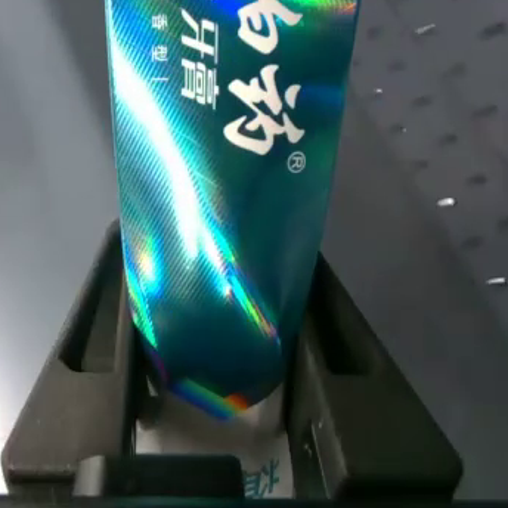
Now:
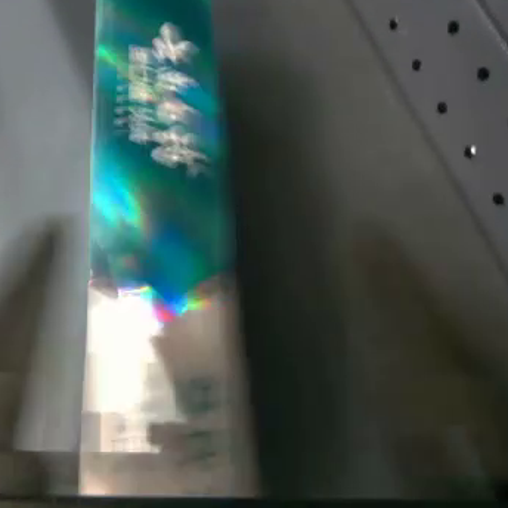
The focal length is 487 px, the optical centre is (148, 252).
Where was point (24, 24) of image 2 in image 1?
[53, 78]
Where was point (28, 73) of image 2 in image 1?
[59, 116]
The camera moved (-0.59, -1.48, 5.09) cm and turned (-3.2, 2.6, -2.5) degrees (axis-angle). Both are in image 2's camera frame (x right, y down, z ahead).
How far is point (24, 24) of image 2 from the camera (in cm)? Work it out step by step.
In image 1: (53, 78)
Lens distortion: small
Without the rotation = (53, 78) rotated by (3.2, -2.6, 2.5) degrees = (36, 40)
Shift in y = 40 - 24 = 16 px
Pixels from centre = 40 - 252 = -212 px
Depth = (focal length * move down - pixels from centre * move ahead) / shift = (487 * (-1.48) - (-212) * 5.09) / 16 = (-720.76 - (-1079.08)) / 16 = 358.32 / 16 = 22.4 cm
